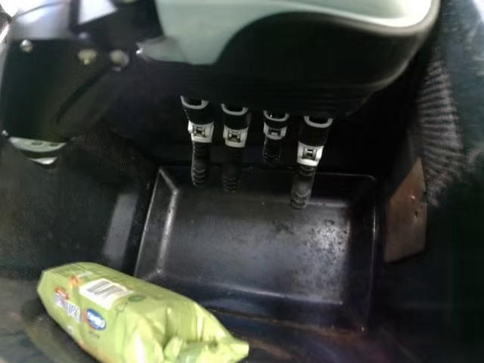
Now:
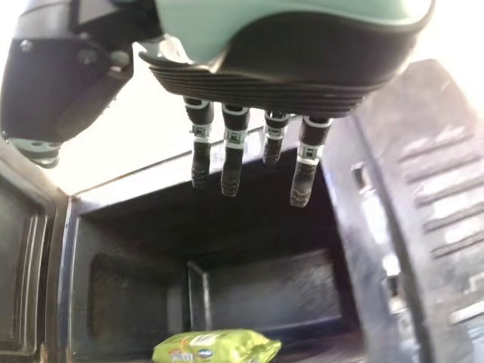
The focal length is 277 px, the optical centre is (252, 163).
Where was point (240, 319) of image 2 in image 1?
[205, 263]
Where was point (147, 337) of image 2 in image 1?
[62, 253]
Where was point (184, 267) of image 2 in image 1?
[153, 174]
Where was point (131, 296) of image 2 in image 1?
[58, 188]
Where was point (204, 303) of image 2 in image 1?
[164, 228]
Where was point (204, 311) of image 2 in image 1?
[161, 238]
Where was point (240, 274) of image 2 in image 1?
[222, 203]
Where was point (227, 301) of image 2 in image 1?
[195, 234]
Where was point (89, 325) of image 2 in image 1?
out of view
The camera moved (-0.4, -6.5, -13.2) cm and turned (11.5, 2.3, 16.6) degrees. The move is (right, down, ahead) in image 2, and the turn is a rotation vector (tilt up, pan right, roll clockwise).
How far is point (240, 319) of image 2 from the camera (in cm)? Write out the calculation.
In image 1: (205, 263)
Lens distortion: too large to triangulate
Depth ≈ 44.8 cm
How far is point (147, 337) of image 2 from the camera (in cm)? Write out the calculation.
In image 1: (62, 253)
Lens distortion: too large to triangulate
Depth ≈ 31.1 cm
